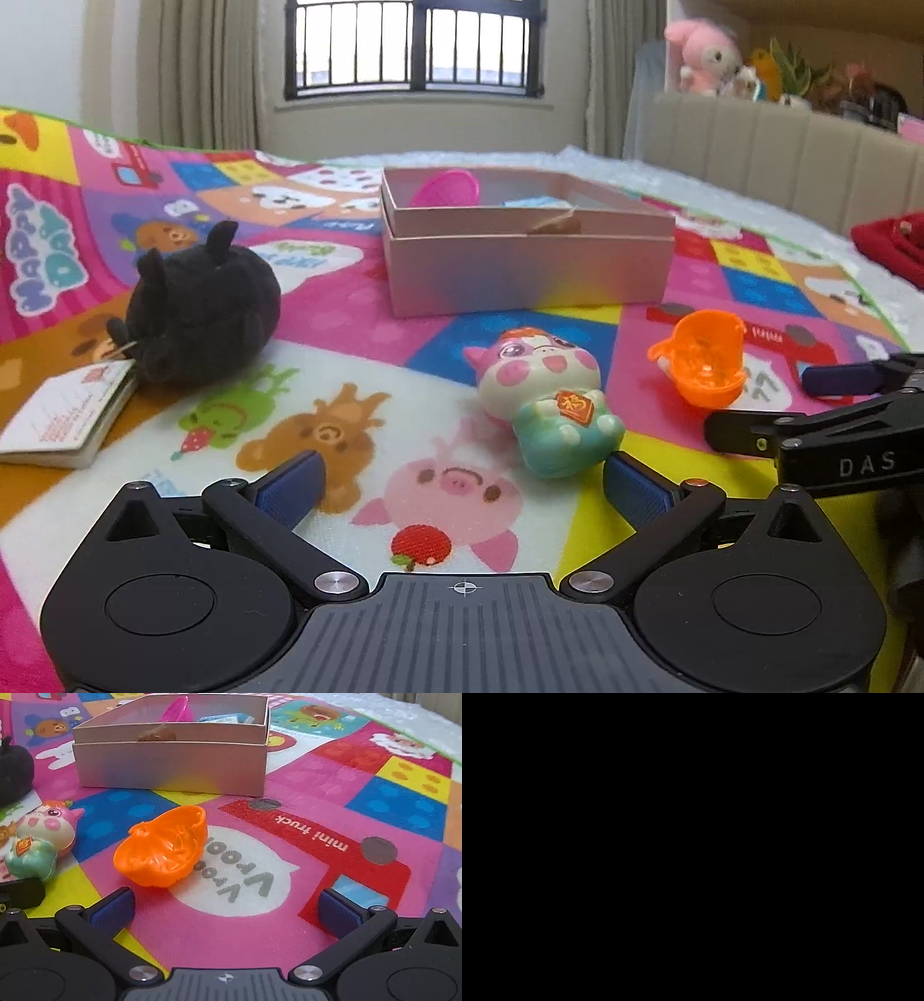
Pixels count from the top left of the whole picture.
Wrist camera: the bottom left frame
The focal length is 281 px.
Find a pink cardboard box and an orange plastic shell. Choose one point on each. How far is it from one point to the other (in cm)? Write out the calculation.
Pink cardboard box: at (169, 770), depth ~ 24.3 cm
Orange plastic shell: at (162, 853), depth ~ 14.6 cm
Difference in the image plane ~ 6.7 cm
Depth difference = 24.3 - 14.6 = 9.7 cm
Distance = sqrt(difference in the image plane**2 + depth difference**2) = sqrt(6.7**2 + 9.7**2) = 11.8 cm
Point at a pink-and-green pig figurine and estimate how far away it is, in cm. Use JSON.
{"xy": [37, 841], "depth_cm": 14.7}
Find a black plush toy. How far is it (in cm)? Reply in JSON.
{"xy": [2, 775], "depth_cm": 22.4}
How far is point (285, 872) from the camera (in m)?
0.16
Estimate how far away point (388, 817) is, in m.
0.21
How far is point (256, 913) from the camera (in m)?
0.14
